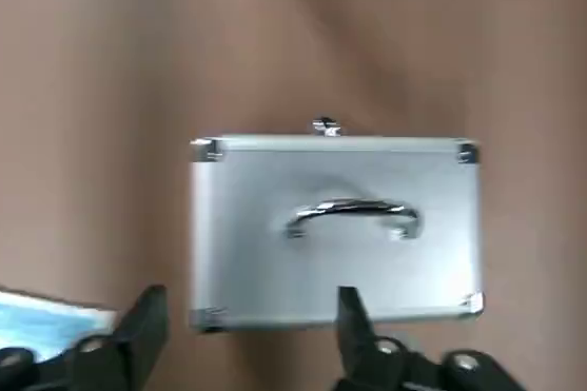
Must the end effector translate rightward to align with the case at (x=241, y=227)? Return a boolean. false
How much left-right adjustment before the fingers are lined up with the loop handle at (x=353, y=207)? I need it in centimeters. It's 6.8 centimeters to the right.
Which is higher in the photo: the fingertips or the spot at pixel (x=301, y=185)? The spot at pixel (x=301, y=185) is higher in the photo.
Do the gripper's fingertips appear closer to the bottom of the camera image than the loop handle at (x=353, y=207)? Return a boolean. True.
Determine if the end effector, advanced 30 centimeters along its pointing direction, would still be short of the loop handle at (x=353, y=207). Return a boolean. false
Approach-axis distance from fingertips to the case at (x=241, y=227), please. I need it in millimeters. 166 millimeters more.
